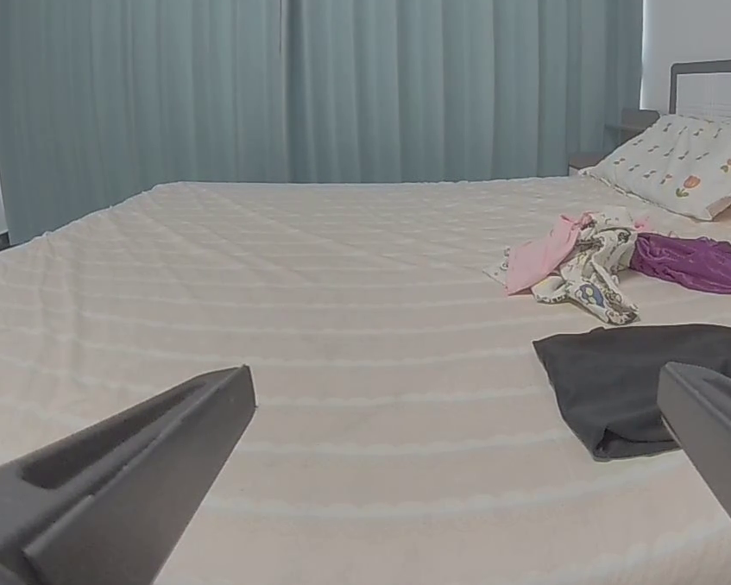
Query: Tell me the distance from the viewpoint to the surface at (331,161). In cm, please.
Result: about 193.5cm
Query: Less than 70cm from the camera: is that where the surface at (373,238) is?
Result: no
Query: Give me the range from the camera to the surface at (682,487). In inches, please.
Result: about 13.6in
